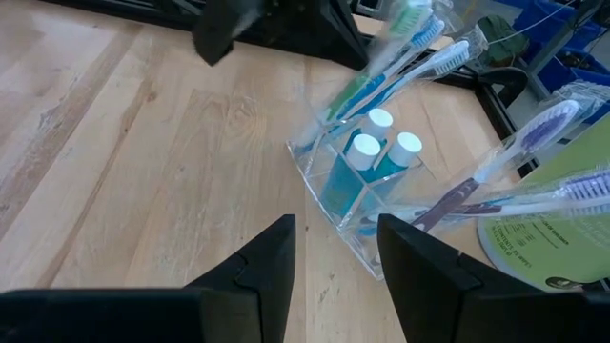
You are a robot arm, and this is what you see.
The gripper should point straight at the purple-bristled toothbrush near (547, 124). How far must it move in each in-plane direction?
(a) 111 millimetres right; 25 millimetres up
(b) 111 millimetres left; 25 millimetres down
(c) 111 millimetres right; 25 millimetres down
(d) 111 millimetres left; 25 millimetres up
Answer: (a)
